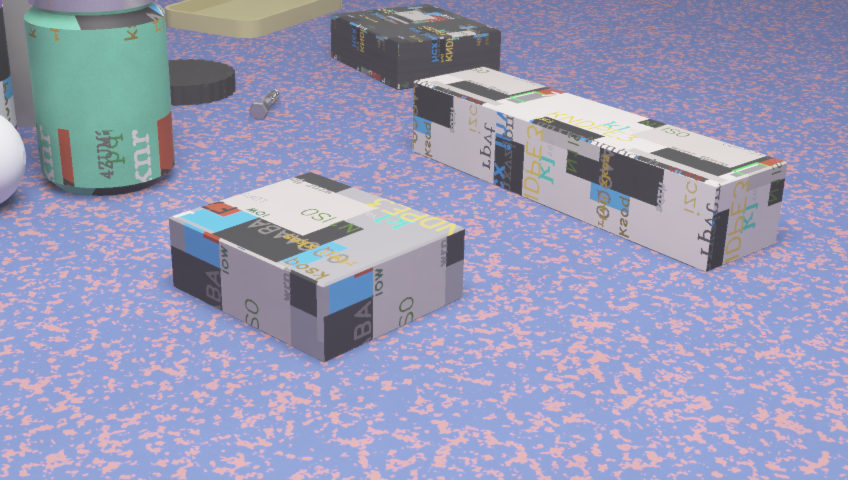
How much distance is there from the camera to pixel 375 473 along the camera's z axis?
0.336 meters

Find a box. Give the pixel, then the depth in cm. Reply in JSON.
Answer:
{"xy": [317, 262], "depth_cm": 39.8}

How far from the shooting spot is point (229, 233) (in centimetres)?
41.9

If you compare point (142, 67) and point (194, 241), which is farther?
point (142, 67)

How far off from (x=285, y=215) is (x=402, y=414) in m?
0.104

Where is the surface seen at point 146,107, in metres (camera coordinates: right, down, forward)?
(-0.121, -0.058, 0.520)

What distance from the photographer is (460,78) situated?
1.915 feet

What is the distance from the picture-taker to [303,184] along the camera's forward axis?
0.466 m

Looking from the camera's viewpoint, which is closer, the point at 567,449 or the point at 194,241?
the point at 567,449

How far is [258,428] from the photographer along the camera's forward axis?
356 millimetres

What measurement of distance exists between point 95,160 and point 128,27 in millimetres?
60

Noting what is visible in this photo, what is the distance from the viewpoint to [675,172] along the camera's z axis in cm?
46.6

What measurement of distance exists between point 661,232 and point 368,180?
146mm

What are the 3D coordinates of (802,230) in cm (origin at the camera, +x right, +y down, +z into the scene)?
(16.2, -0.4, 50.9)

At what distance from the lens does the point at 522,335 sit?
0.415 meters

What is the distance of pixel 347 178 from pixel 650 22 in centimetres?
39.8

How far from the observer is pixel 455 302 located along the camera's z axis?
0.438m

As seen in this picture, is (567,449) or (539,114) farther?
(539,114)
